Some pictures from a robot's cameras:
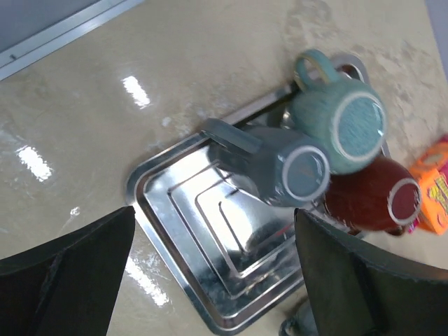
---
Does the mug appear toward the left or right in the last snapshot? right
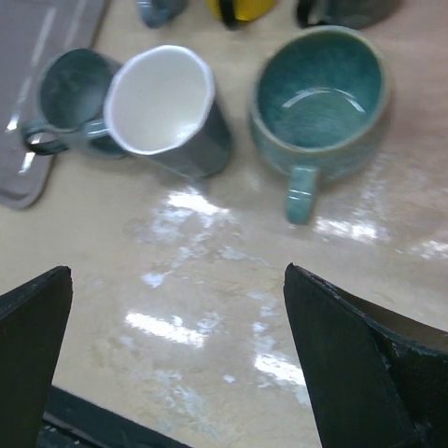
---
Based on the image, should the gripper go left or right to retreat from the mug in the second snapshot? left
